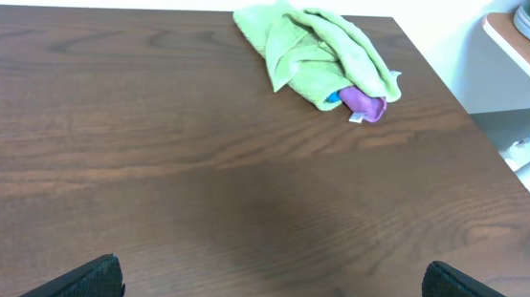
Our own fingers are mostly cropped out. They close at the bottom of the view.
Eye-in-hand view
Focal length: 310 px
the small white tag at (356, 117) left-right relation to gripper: Right
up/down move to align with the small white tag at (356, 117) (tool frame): Down 5.7 cm
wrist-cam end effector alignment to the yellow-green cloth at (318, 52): Right 7.1 cm, then up 3.9 cm
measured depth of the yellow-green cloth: 47.9 cm
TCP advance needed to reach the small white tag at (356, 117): 41.0 cm
